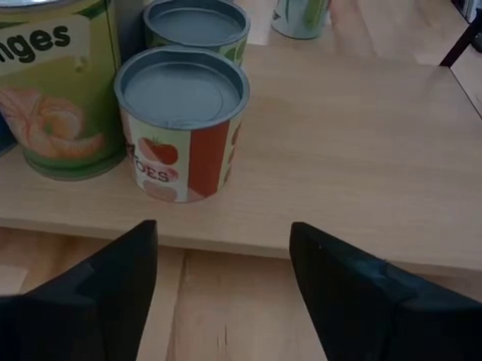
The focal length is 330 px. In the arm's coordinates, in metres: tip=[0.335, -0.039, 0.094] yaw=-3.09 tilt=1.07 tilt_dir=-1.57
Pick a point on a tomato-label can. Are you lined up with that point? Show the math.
Tomato-label can: at (182, 126)
Going straight down, the gripper lands at: (205, 333)
Gap right in the picture ≈ -0.018 m
Gap up in the picture ≈ 0.057 m
Picture right, in the arm's axes = (cos(yaw), sin(yaw)) = (cos(-3.09), sin(-3.09)) = (-0.999, -0.052)
Picture up, in the arm's axes = (-sin(yaw), cos(yaw)) = (0.052, -0.999)
Move = gap right × picture right + gap up × picture up = -0.018 × (-0.999, -0.052) + 0.057 × (0.052, -0.999) = (0.021, -0.056) m
New position = tip + move = (0.335, -0.039) + (0.021, -0.056) = (0.356, -0.095) m
Length of the move = √(0.021² + (-0.056)²) = 0.060 m
Lined up (within 0.02 m)? 0.060 ≥ 0.02, so no
